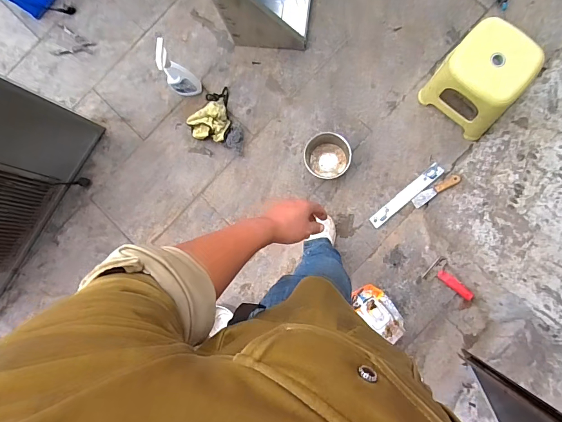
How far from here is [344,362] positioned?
0.18m

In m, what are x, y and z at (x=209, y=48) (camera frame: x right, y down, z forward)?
(-0.276, -0.642, 1.453)

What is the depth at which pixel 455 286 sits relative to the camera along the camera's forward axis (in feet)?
3.95

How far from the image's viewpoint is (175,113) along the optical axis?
1431 mm

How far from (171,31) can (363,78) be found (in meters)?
0.80

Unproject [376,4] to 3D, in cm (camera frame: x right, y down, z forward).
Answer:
(37.4, -80.8, 138.8)

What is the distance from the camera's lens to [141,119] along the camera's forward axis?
1.45m

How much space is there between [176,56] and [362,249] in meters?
1.04

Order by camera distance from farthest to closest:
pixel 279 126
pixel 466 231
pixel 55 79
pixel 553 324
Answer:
1. pixel 55 79
2. pixel 279 126
3. pixel 466 231
4. pixel 553 324

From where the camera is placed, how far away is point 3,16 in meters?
1.59

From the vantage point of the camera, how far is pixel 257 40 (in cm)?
140.6

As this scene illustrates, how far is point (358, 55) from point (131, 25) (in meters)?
0.91

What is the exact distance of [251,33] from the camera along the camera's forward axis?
1403 millimetres

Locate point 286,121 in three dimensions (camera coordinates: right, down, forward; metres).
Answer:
(0.024, -0.336, 1.364)

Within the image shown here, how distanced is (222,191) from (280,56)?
0.57 metres

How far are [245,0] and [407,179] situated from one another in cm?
89.0

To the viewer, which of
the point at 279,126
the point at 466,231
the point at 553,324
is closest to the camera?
the point at 553,324

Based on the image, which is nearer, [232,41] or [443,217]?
[443,217]

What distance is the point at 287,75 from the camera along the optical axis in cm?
138.9

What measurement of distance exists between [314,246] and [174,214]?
545mm

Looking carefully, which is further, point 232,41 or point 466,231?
point 232,41

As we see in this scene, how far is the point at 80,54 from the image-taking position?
60.81 inches

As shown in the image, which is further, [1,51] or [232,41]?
[1,51]
